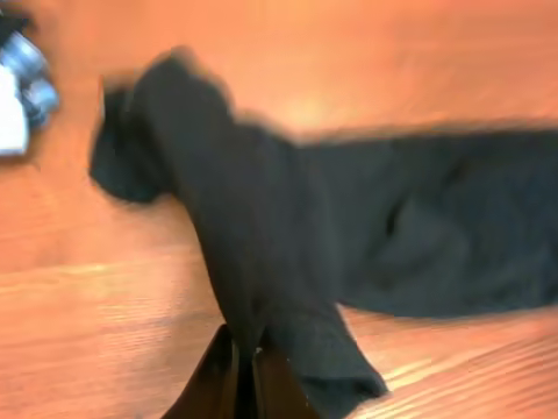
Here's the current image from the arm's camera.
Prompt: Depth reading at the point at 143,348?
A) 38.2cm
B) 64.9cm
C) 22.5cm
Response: A) 38.2cm

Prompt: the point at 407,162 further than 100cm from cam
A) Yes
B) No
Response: B) No

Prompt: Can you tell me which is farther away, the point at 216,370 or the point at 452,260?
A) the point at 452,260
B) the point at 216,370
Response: A) the point at 452,260

